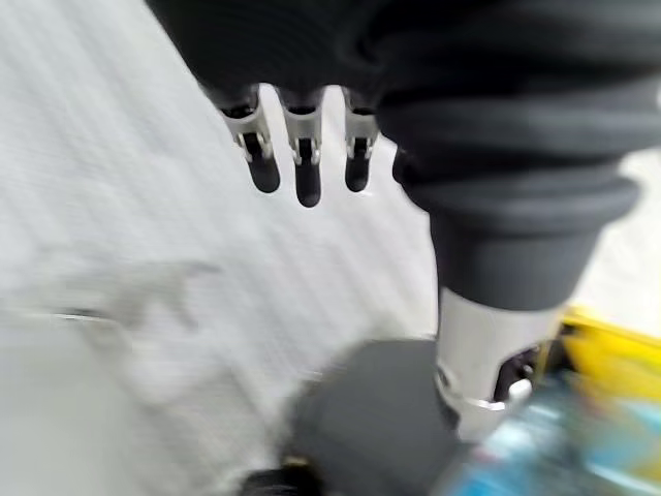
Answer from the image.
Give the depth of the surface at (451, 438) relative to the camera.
10.0 inches.
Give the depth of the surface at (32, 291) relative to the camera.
15.7 inches.
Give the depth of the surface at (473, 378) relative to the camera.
4.0 inches.
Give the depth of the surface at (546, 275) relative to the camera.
2.7 inches.
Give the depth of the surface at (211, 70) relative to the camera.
2.7 inches.
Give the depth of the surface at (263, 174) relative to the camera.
5.7 inches.
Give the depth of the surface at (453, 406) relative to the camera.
4.7 inches.
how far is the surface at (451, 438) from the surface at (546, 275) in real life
9.4 inches.
